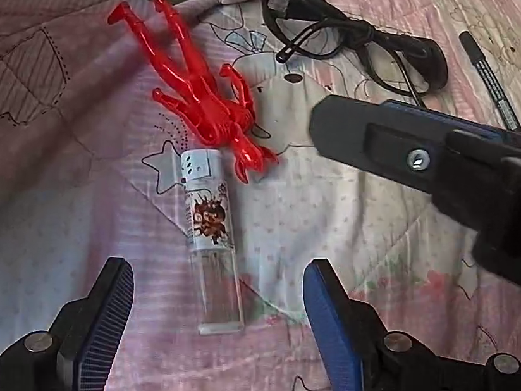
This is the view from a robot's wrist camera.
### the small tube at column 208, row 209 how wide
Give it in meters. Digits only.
0.018

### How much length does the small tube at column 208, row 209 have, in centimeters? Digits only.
8.1

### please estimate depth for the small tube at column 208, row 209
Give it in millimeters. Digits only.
165

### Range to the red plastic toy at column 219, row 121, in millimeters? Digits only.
182

